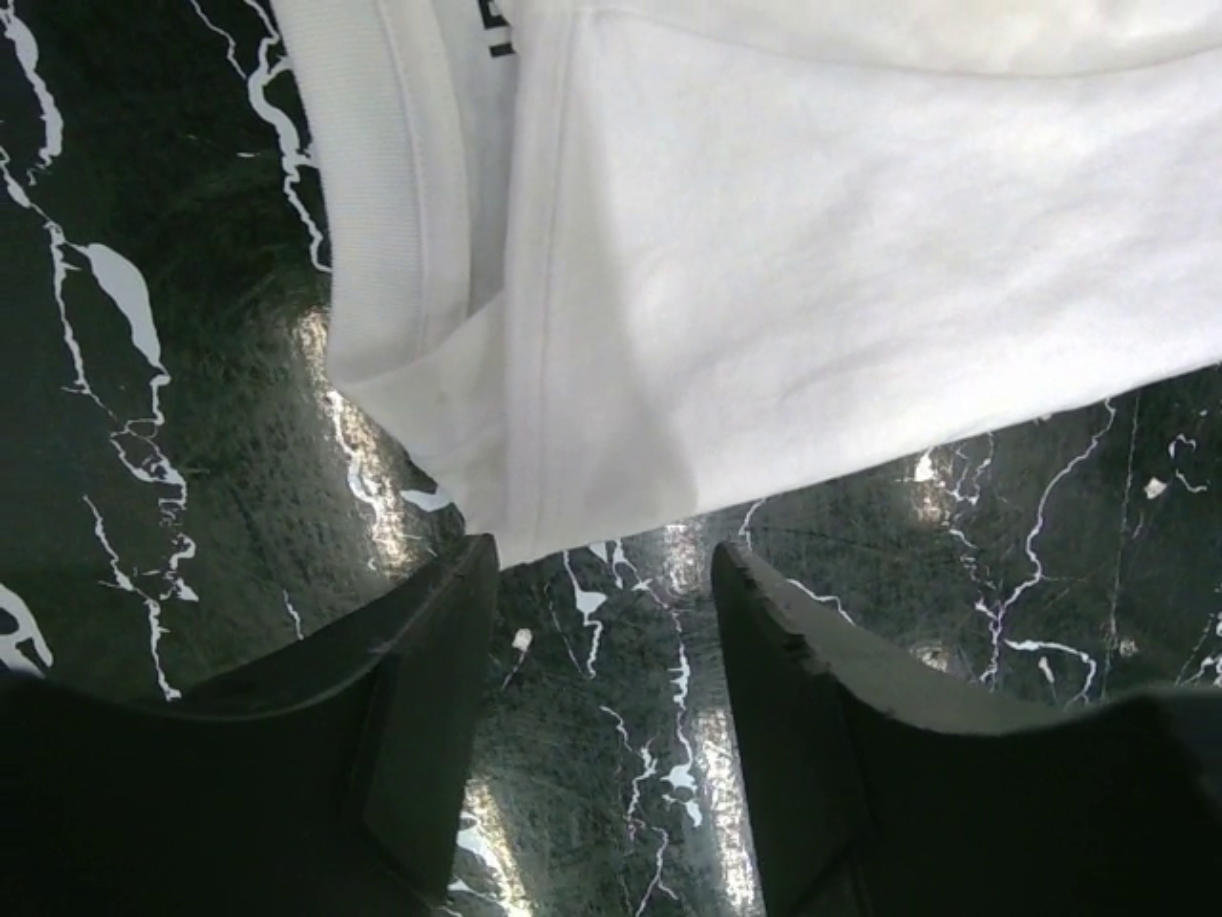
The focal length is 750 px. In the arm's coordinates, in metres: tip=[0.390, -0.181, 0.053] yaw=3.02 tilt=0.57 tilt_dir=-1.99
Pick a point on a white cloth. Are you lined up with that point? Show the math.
White cloth: at (837, 237)
Spot straight below the gripper: (586, 515)
Offset right in the picture ≈ 0.057 m
Offset up in the picture ≈ 0.061 m
Picture right, in the arm's axes = (cos(yaw), sin(yaw)) = (cos(3.02), sin(3.02)) = (-0.993, 0.121)
Picture up, in the arm's axes = (-sin(yaw), cos(yaw)) = (-0.121, -0.993)
Move = offset right × picture right + offset up × picture up = 0.057 × (-0.993, 0.121) + 0.061 × (-0.121, -0.993) = (-0.064, -0.054) m
Goal = tip + move = (0.390, -0.181) + (-0.064, -0.054) = (0.326, -0.235) m
Length of the move = √((-0.064)² + (-0.054)²) = 0.084 m
Lined up (within 0.02 m)? 0.084 ≥ 0.02, so no
